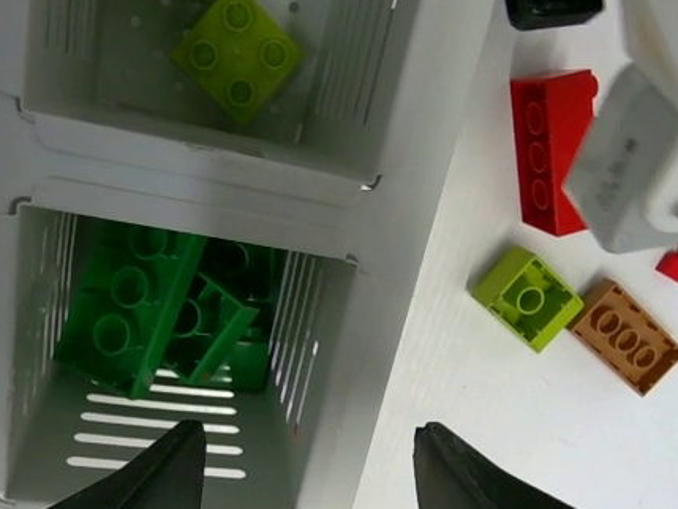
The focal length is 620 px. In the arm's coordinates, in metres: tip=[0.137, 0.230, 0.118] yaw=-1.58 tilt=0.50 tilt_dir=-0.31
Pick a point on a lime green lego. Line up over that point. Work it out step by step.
Lime green lego: at (239, 57)
Going straight down, the gripper lands at: (291, 380)
Gap right in the image ≈ -0.008 m
Gap up in the image ≈ 0.087 m
Image right, in the arm's axes = (cos(yaw), sin(yaw)) = (cos(-1.58), sin(-1.58)) = (-0.009, -1.000)
Image up, in the arm's axes = (-sin(yaw), cos(yaw)) = (1.000, -0.009)
Move = gap right * image right + gap up * image up = -0.008 * (-0.009, -1.000) + 0.087 * (1.000, -0.009) = (0.087, 0.007) m
Goal = tip + move = (0.137, 0.230) + (0.087, 0.007) = (0.224, 0.237) m
Distance to move = sqrt(0.087^2 + 0.007^2) = 0.087 m
Lined up to begin with (within 0.02 m)? 0.087 >= 0.02, so no
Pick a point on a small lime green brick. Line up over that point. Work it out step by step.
Small lime green brick: at (523, 291)
Going straight down, the gripper lands at: (291, 380)
Gap right in the image ≈ 0.116 m
Gap up in the image ≈ -0.007 m (as if seen from straight overhead; perspective puts the point's pixel above the landing spot)
Image right, in the arm's axes = (cos(yaw), sin(yaw)) = (cos(-1.58), sin(-1.58)) = (-0.009, -1.000)
Image up, in the arm's axes = (-sin(yaw), cos(yaw)) = (1.000, -0.009)
Move = gap right * image right + gap up * image up = 0.116 * (-0.009, -1.000) + (-0.007) * (1.000, -0.009) = (-0.008, -0.116) m
Goal = tip + move = (0.137, 0.230) + (-0.008, -0.116) = (0.129, 0.114) m
Distance to move = sqrt((-0.008)^2 + (-0.116)^2) = 0.116 m
Lined up to begin with (within 0.02 m)? 0.116 >= 0.02, so no
